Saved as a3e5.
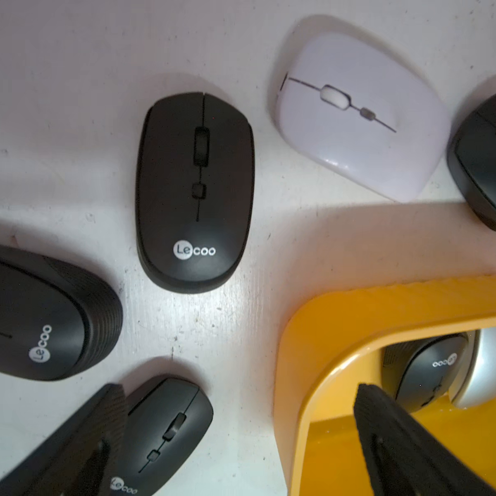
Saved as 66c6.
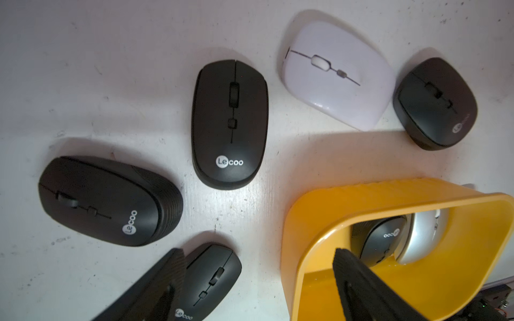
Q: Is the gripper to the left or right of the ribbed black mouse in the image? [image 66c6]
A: right
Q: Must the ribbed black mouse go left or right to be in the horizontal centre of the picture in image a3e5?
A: right
